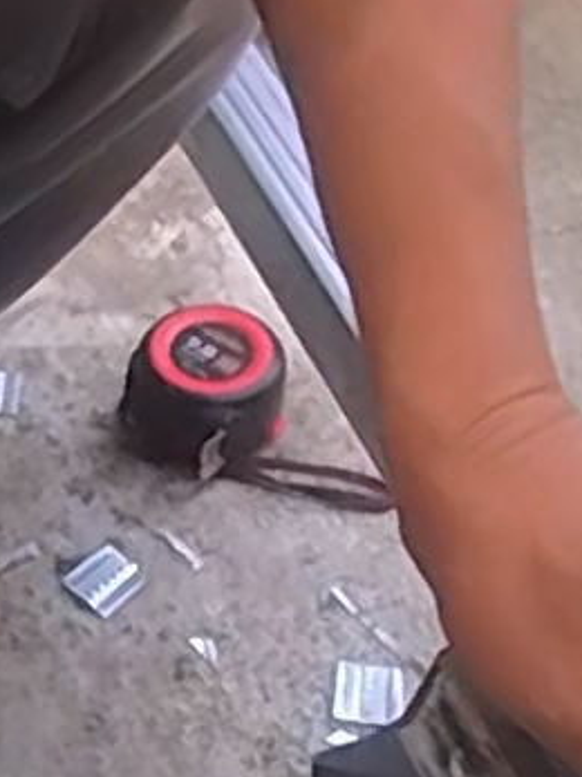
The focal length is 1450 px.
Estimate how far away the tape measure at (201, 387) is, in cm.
67.9
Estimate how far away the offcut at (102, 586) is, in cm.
63.1
